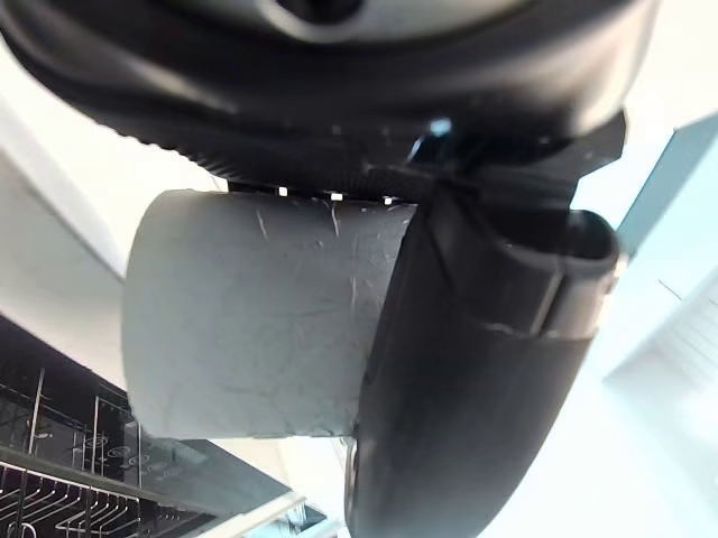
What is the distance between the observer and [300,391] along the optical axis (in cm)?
7.0

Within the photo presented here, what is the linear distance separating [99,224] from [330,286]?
0.472ft

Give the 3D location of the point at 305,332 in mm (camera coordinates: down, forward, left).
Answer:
(10, 69, 14)

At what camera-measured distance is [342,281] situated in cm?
7.2

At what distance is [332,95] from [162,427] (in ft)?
0.237

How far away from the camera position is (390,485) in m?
0.064

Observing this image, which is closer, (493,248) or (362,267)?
(493,248)

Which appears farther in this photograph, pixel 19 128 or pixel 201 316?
pixel 19 128

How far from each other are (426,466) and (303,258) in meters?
0.046

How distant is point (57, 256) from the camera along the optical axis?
0.392ft

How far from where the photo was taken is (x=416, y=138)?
5.1 cm

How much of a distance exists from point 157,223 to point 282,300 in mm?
30

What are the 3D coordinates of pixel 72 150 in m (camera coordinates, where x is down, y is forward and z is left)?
(-0.061, 0.154, 0.137)

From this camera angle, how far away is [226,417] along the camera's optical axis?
0.070 meters

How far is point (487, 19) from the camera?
0.039 metres

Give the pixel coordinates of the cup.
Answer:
(254, 319)

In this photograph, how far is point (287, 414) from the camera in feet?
0.230

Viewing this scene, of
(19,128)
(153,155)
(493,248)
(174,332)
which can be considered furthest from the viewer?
(153,155)
